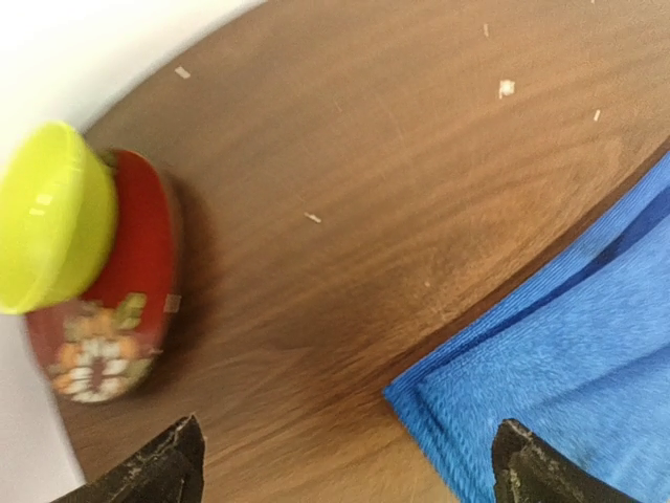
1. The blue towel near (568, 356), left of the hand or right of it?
right
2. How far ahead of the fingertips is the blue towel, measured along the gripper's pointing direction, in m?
0.038
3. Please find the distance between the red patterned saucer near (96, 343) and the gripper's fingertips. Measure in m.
0.168
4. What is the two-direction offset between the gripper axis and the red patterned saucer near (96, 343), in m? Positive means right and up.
[-0.149, -0.028]
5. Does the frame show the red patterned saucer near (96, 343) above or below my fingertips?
above
